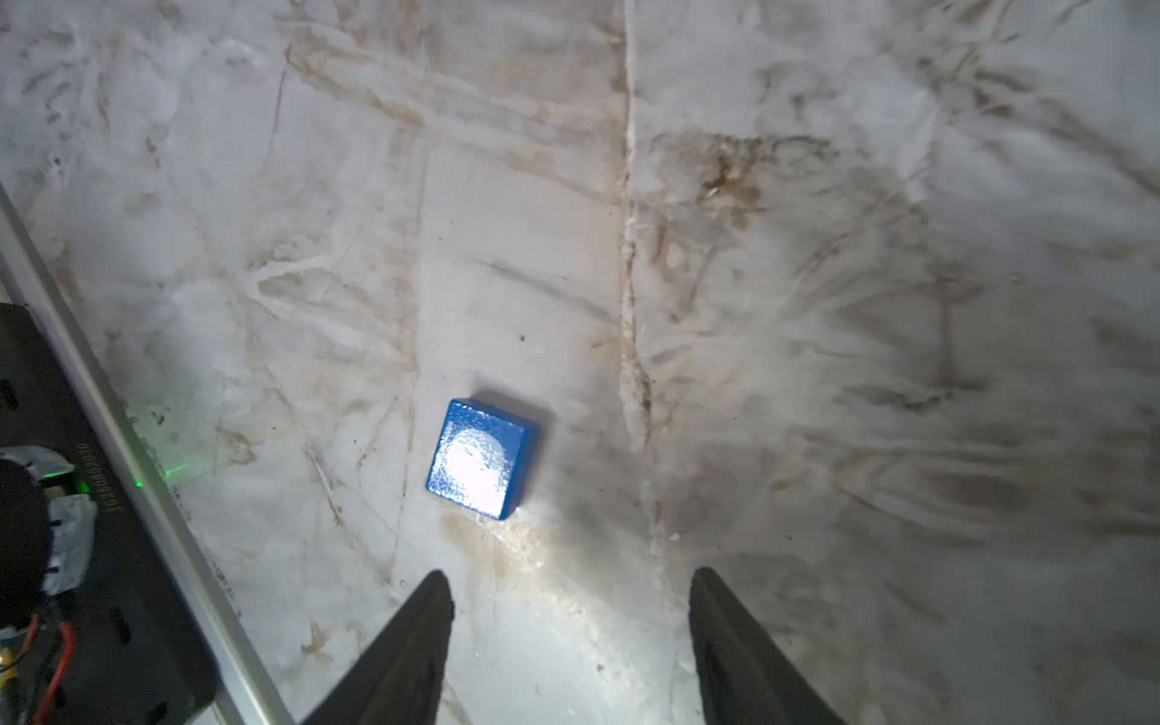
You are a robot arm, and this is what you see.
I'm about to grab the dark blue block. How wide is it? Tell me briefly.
The physical width of the dark blue block comes out to 3.1 cm.
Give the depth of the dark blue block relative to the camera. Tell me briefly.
The z-distance from the camera to the dark blue block is 13.4 cm.
